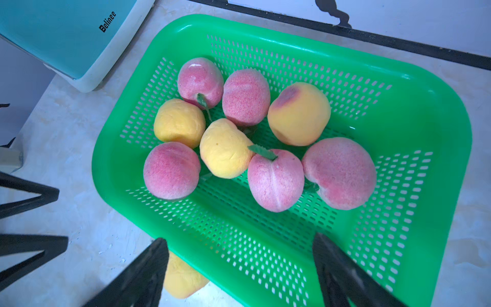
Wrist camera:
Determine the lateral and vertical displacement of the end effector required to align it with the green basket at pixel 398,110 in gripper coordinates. To line the gripper up with the green basket at pixel 398,110 in its own frame, it should move 18.3 centimeters to the right and 3.6 centimeters up.
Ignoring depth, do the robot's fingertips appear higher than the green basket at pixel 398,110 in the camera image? No.
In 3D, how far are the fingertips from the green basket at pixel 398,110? Distance from the claw tips to the green basket at pixel 398,110 is estimated at 23.2 centimeters.
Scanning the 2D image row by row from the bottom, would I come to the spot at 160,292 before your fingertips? Yes.
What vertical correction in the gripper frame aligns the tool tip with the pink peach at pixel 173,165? In the tool frame, the vertical correction needed to align with the pink peach at pixel 173,165 is 2.4 centimeters down.
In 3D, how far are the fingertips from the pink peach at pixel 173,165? Distance from the claw tips to the pink peach at pixel 173,165 is estimated at 14.7 centimeters.
